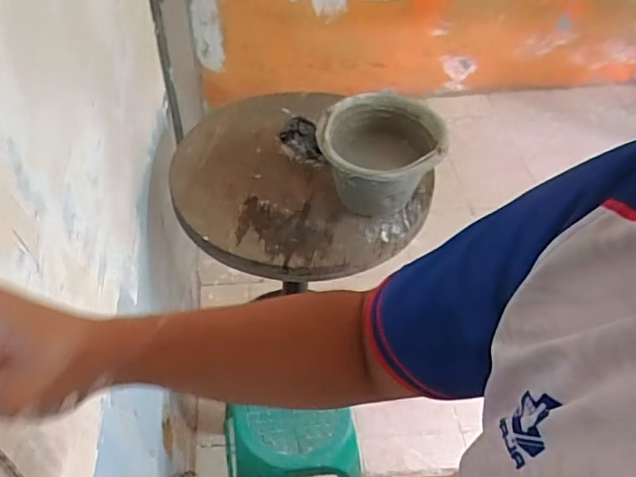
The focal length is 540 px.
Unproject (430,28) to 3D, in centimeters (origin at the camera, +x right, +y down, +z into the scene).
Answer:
(51.5, -97.8, 268.0)

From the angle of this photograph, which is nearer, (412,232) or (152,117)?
(412,232)

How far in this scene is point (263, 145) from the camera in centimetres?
137.0

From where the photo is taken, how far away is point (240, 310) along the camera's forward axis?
0.423 m

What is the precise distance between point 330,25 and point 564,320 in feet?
8.668

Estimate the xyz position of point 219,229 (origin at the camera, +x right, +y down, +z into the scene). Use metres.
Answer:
(-0.213, -0.019, 1.156)

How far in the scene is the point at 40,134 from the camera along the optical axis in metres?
0.605

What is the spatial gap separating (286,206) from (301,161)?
0.568 feet

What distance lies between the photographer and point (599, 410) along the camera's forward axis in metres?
0.233

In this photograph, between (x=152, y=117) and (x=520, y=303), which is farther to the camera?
(x=152, y=117)

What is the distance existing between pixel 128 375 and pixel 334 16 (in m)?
2.602

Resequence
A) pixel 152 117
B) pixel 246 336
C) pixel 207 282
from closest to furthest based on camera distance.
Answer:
pixel 246 336 → pixel 152 117 → pixel 207 282

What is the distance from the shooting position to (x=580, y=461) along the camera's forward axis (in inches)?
9.23

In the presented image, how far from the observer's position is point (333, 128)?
3.820 ft

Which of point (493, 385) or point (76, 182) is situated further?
point (76, 182)

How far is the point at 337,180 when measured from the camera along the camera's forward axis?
113.0 centimetres

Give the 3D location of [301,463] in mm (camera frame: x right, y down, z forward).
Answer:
(-34, 467, 1105)

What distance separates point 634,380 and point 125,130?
1048mm

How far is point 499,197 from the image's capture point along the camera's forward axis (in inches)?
101.53

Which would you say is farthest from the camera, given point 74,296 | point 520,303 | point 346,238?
point 346,238

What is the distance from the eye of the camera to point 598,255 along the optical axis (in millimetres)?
259

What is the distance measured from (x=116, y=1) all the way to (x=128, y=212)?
43.7 cm

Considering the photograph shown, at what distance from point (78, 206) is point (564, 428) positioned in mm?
685
